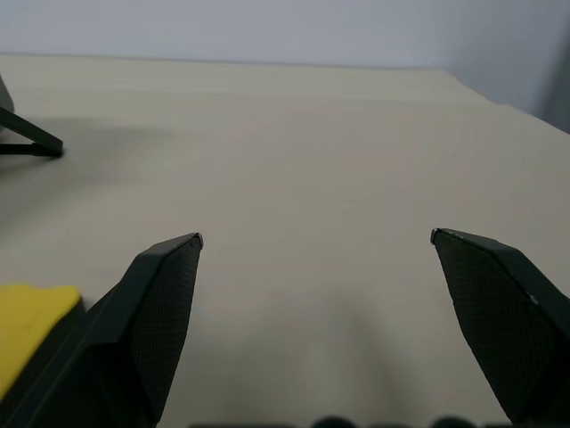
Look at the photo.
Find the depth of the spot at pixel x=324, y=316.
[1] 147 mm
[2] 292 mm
1
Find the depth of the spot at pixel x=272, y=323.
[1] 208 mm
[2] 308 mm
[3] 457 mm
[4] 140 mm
4
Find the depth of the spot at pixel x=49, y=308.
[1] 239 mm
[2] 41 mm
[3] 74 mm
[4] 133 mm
4
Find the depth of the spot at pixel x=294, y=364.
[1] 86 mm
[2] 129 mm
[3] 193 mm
2
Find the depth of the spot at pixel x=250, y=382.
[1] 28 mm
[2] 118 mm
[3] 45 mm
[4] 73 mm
2
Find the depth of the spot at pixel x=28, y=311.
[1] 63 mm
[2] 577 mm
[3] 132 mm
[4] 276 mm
3
